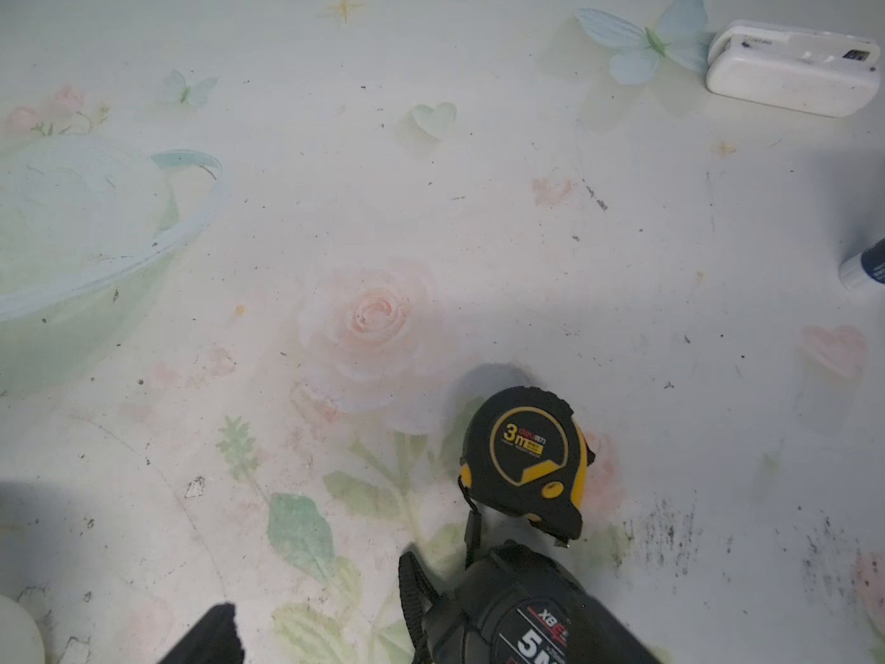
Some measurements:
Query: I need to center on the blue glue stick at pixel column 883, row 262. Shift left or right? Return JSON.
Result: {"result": "right"}
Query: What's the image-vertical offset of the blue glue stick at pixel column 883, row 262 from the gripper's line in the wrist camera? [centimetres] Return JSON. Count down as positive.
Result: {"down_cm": -3.0}
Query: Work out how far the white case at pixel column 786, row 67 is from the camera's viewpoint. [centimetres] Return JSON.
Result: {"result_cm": 29.9}
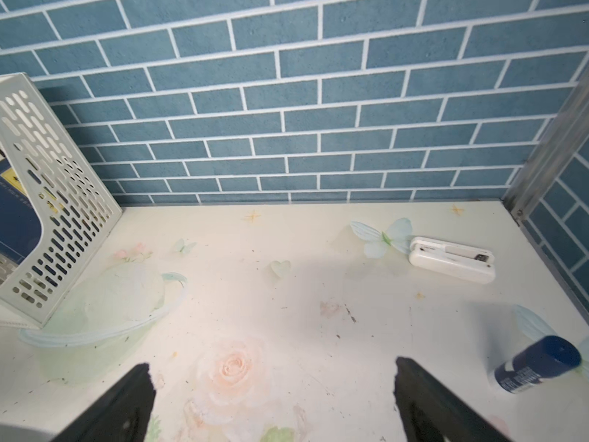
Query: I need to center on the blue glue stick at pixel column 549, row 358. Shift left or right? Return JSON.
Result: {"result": "right"}
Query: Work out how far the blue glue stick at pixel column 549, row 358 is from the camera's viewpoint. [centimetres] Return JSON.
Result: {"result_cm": 21.7}
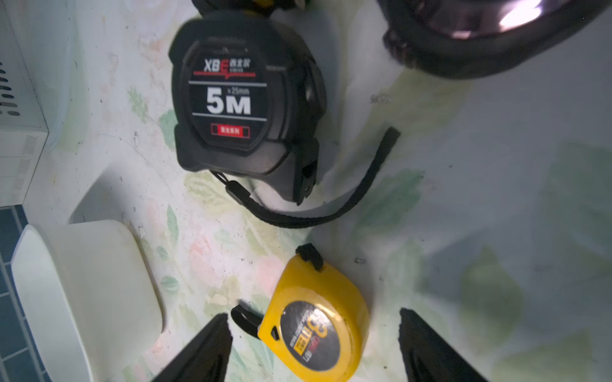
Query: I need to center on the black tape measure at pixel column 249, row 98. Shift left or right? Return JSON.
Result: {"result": "left"}
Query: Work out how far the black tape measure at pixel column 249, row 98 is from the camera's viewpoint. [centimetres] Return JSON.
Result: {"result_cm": 8.6}
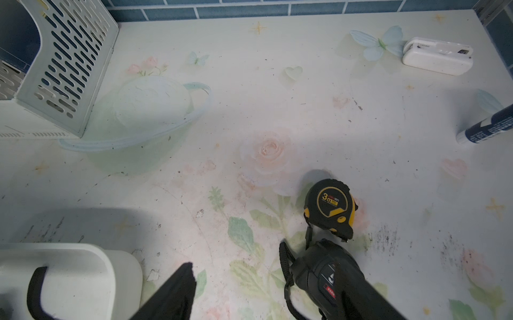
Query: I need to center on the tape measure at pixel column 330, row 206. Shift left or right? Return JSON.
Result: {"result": "right"}
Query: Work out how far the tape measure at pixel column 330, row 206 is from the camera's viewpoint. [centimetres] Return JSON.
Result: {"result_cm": 23.2}
